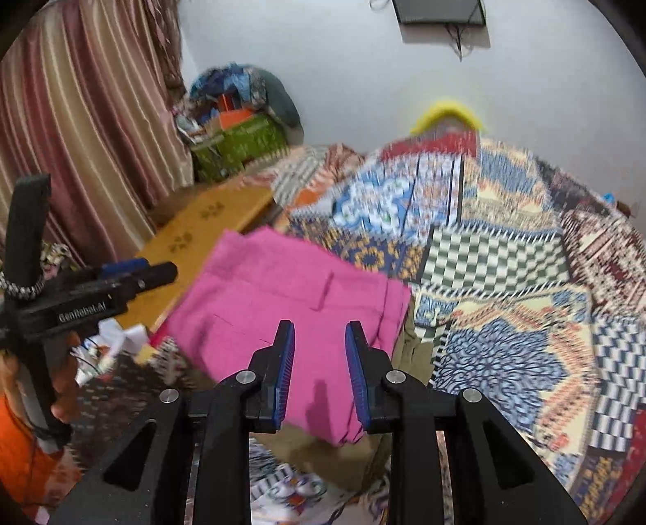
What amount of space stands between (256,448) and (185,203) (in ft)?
3.28

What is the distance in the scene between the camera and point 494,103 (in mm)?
828

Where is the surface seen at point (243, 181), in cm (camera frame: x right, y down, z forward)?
(-28.2, -29.2, 84.5)

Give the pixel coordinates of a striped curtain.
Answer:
(79, 140)

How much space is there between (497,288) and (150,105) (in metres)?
1.87

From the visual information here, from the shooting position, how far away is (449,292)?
284mm

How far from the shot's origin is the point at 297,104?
53.04 inches

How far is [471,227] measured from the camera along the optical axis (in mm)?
342

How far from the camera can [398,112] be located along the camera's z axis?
1135 mm

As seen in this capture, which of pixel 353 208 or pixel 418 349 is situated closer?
pixel 418 349

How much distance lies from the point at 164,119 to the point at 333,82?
42.84 inches

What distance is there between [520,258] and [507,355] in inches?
6.86

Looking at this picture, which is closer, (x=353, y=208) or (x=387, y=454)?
(x=387, y=454)

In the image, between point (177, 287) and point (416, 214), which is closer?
point (416, 214)

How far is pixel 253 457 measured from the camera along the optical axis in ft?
0.56

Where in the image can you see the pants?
[284,300]

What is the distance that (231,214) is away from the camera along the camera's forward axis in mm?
649

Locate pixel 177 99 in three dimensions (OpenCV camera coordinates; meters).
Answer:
(-1.059, -1.215, 1.353)

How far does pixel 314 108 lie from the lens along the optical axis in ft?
4.36
